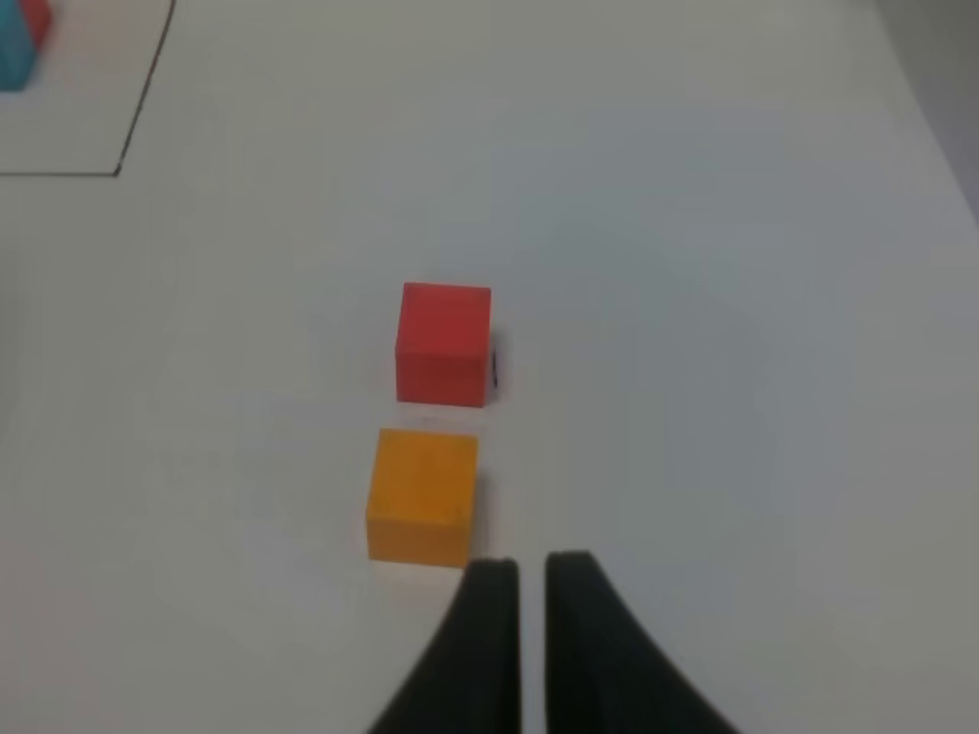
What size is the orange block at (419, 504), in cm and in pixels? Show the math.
True size ≈ 5.2 cm
Edge pixels: (415, 562), (426, 434)
Size in the image = sqrt((426 - 415)^2 + (562 - 434)^2) = 128 px
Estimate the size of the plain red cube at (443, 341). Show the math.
True size ≈ 5.5 cm
Edge pixels: (439, 404), (447, 285)
Size in the image = sqrt((447 - 439)^2 + (404 - 285)^2) = 119 px
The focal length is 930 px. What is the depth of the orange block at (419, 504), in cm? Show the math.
Distance = focal length * true size / size in the image = 930 * 5.2 / 128 = 37.8 cm
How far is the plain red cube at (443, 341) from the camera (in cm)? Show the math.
Distance = focal length * true size / size in the image = 930 * 5.5 / 119 = 43.0 cm
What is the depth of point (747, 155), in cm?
56.6
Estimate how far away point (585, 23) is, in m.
0.645
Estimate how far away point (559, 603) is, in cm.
10.1
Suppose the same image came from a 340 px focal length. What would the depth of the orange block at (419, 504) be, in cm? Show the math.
Distance = focal length * true size / size in the image = 340 * 5.2 / 128 = 13.8 cm
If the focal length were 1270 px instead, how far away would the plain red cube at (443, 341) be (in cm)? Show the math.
Distance = focal length * true size / size in the image = 1270 * 5.5 / 119 = 58.7 cm
